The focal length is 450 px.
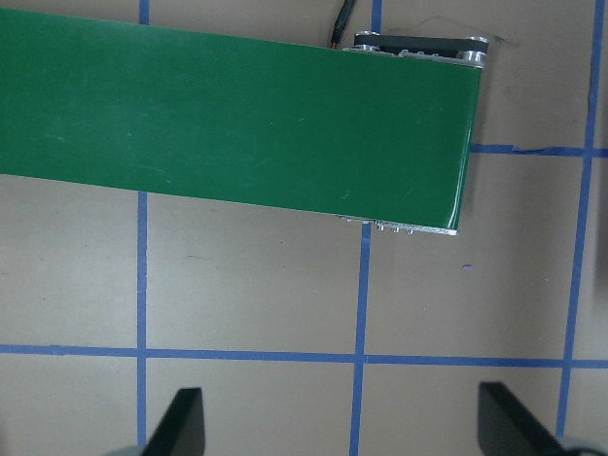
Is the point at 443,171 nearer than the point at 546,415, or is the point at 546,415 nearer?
the point at 443,171

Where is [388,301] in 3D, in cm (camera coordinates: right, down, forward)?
(9.5, 8.3, 50.3)

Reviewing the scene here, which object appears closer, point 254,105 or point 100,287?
point 254,105

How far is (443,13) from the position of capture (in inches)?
18.56

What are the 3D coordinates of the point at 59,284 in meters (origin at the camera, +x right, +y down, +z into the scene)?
(-0.269, 0.062, 0.497)

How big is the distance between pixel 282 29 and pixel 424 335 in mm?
369

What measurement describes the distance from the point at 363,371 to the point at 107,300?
29.7 centimetres

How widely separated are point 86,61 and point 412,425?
51.1 centimetres

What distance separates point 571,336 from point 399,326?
19.9cm

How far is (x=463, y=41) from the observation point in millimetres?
410

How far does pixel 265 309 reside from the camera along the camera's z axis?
503 mm

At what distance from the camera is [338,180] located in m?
0.418

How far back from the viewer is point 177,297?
1.640 feet

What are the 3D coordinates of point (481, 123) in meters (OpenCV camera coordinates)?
(0.192, -0.113, 0.484)

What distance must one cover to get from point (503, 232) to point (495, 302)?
80 mm

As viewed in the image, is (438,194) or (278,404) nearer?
(438,194)

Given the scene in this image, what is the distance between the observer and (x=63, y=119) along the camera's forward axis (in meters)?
0.410

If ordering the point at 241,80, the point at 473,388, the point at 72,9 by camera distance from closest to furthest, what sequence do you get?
the point at 241,80 < the point at 72,9 < the point at 473,388

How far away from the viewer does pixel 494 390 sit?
5.35 inches

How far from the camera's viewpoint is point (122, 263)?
0.495 metres

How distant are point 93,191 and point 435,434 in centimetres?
47.2

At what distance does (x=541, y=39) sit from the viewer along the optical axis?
475 mm

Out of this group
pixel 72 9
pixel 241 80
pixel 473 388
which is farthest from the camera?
pixel 473 388
